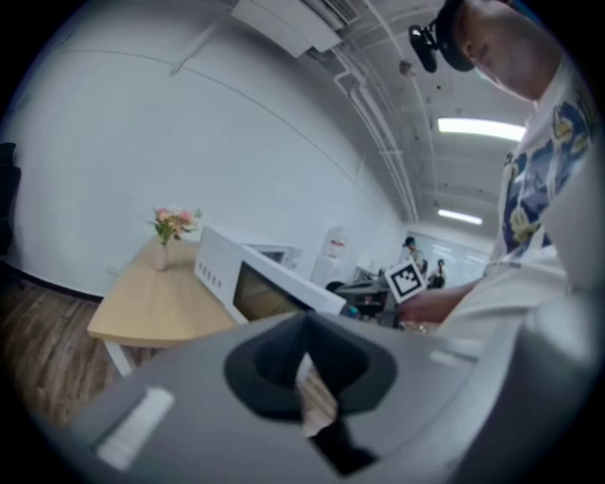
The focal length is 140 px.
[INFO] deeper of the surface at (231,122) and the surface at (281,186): The surface at (281,186).
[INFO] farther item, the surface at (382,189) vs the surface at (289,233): The surface at (382,189).
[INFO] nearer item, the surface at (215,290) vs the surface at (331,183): The surface at (215,290).
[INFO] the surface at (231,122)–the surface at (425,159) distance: 4.31 m.
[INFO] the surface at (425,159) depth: 2.69 m.
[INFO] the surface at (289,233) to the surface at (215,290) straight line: 1.21 m.
